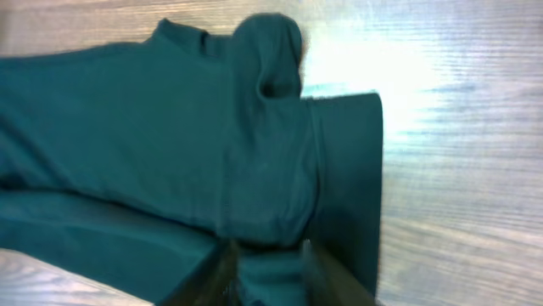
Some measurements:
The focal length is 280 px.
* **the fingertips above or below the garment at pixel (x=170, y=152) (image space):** below
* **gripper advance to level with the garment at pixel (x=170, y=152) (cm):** 21.8
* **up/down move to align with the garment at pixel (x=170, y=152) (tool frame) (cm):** down: 6.2
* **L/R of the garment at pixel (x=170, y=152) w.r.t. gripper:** left
